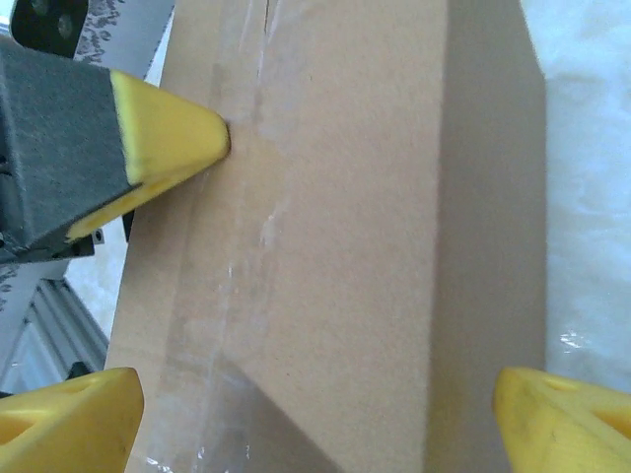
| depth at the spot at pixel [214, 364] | 11.4 centimetres |
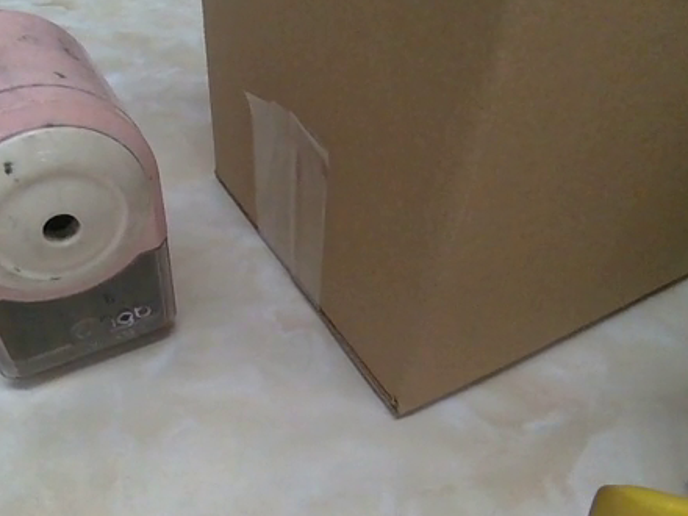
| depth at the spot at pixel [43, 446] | 16.4 centimetres |
